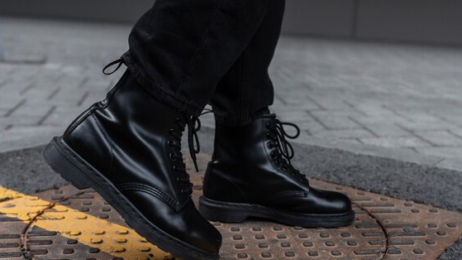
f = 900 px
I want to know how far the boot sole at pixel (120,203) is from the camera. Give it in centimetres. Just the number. 127.1
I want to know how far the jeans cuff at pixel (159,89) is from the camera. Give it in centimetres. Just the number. 124.0
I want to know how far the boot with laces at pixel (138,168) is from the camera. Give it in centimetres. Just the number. 127.3
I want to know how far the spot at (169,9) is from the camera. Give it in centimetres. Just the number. 121.2
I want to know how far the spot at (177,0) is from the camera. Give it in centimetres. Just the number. 120.7
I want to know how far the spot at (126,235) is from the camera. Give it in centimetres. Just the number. 140.5
